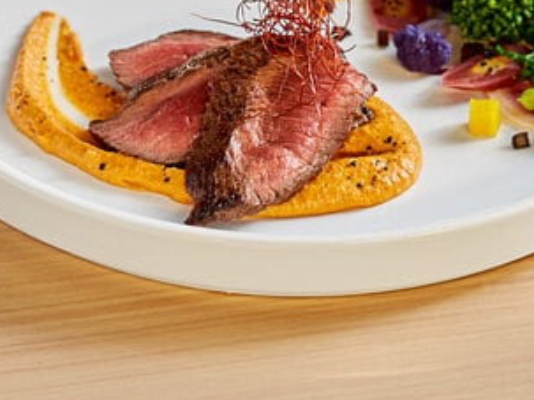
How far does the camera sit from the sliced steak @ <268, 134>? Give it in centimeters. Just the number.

86.2

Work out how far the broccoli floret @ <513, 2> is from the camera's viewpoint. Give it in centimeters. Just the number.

91.1

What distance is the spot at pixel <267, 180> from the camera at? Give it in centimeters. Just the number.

84.9

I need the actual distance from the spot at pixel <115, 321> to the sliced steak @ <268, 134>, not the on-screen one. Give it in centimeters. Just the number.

7.7

